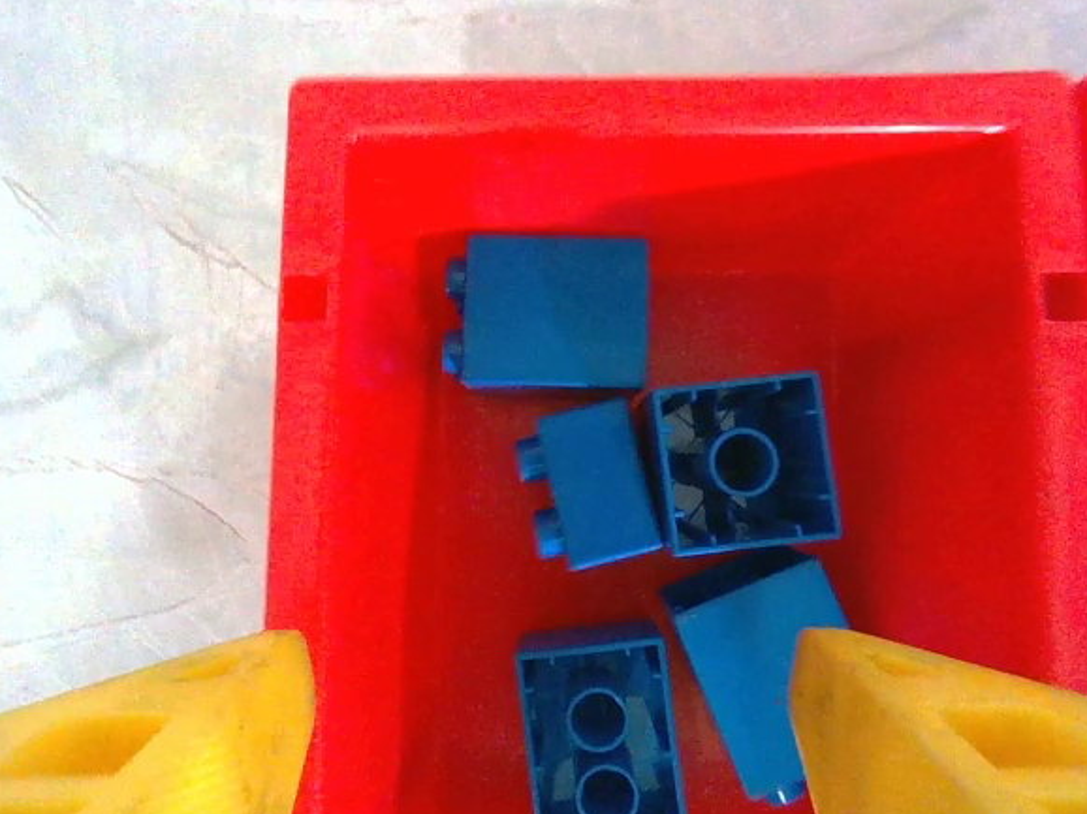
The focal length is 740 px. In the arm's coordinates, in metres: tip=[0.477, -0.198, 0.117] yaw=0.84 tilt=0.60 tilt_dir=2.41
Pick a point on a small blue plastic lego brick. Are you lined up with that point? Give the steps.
Small blue plastic lego brick: pixel (602, 754)
Where the gripper would land if lowered straight down: (547, 588)
Error right in the picture ≈ 0.011 m
Error up in the picture ≈ -0.032 m
Picture right, in the arm's axes = (cos(yaw), sin(yaw)) = (cos(0.84), sin(0.84)) = (0.667, 0.745)
Picture up, in the arm's axes = (-sin(yaw), cos(yaw)) = (-0.745, 0.667)
Move = error right × picture right + error up × picture up = 0.011 × (0.667, 0.745) + (-0.032) × (-0.745, 0.667) = (0.031, -0.013) m
Target = tip + move = (0.477, -0.198) + (0.031, -0.013) = (0.508, -0.211) m
Distance to move = √(0.031² + (-0.013)²) = 0.034 m
Lined up (within 0.02 m)? 0.034 ≥ 0.02, so no
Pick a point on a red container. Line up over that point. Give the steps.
Red container: pixel (879, 234)
Where the gripper would land if lowered straight down: (547, 588)
Error right in the picture ≈ 0.069 m
Error up in the picture ≈ 0.075 m
Picture right, in the arm's axes = (cos(yaw), sin(yaw)) = (cos(0.84), sin(0.84)) = (0.667, 0.745)
Picture up, in the arm's axes = (-sin(yaw), cos(yaw)) = (-0.745, 0.667)
Move = error right × picture right + error up × picture up = 0.069 × (0.667, 0.745) + 0.075 × (-0.745, 0.667) = (-0.010, 0.101) m
Target = tip + move = (0.477, -0.198) + (-0.010, 0.101) = (0.467, -0.097) m
Distance to move = √((-0.010)² + 0.101²) = 0.101 m
Lined up to begin with (within 0.02 m)? 0.101 ≥ 0.02, so no
